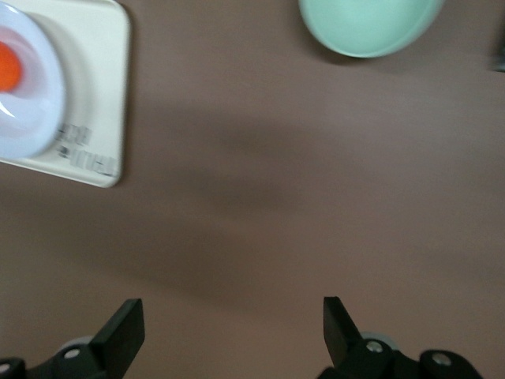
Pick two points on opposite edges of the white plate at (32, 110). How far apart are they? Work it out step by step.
True size ≈ 20.2 cm
Opposite edges: (32, 20), (32, 155)
Apparent size = 155 − 20 = 135 px
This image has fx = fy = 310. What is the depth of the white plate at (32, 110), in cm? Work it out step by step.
Distance from the camera = focal length × true size ÷ apparent size = 310 × 20.2 ÷ 135 = 46.4 cm
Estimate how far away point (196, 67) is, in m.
0.415
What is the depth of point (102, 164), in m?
0.476
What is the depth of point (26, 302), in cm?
58.3
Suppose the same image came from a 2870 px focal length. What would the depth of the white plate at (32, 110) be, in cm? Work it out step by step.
Distance from the camera = focal length × true size ÷ apparent size = 2870 × 20.2 ÷ 135 = 429.4 cm
